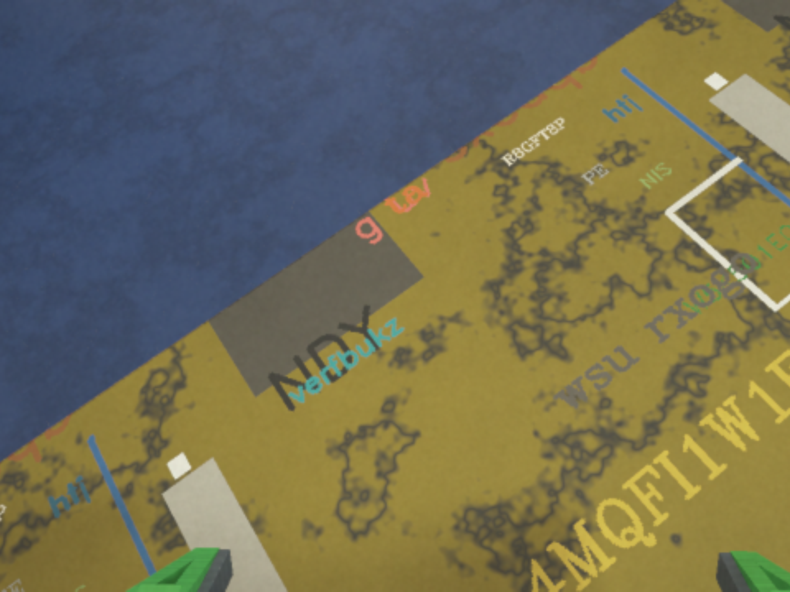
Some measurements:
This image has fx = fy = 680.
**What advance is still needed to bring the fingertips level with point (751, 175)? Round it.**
10 cm

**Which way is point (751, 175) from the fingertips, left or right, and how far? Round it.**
8 cm right

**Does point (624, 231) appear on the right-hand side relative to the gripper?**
Yes

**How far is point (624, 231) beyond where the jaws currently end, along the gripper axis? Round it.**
9 cm

